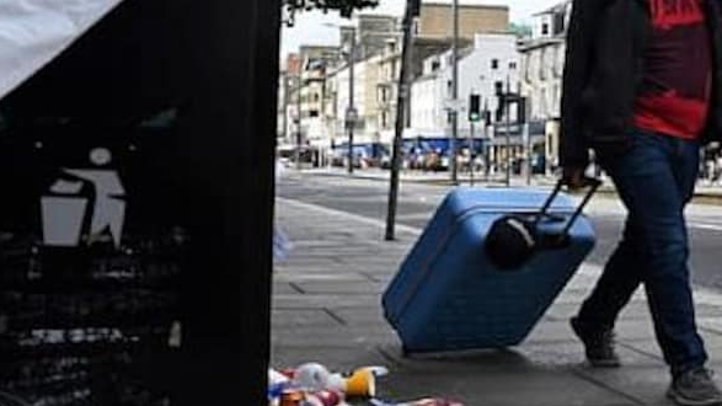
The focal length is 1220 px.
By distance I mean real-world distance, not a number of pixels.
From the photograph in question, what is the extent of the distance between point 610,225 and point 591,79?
518 inches

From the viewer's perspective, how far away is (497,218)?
4.80 m

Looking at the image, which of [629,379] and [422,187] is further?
[422,187]

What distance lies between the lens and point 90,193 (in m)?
2.97

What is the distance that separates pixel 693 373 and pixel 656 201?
0.62 meters

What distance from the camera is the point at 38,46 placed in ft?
9.51

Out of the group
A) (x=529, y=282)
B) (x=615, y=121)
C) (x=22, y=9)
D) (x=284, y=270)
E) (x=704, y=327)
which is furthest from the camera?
(x=284, y=270)

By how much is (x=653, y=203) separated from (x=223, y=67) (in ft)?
6.23

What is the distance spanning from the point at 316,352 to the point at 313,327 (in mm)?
807

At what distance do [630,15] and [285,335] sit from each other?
2.50 meters

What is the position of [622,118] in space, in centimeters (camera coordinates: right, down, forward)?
(92, -29, 424)

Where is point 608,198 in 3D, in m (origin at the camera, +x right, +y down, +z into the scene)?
(6.15, -0.11, 30.16)

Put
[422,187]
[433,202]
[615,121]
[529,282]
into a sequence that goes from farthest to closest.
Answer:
1. [422,187]
2. [433,202]
3. [529,282]
4. [615,121]

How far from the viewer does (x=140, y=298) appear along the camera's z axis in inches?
119

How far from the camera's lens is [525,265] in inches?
192

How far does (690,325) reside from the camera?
427 cm

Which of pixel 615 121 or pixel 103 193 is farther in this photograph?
pixel 615 121

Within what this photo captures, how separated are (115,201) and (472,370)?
239 centimetres

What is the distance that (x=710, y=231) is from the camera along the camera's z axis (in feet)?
53.0

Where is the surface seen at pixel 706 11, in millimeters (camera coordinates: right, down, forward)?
(1270, -703, 4431)

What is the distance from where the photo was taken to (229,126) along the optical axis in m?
3.03

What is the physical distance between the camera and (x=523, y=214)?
4856mm
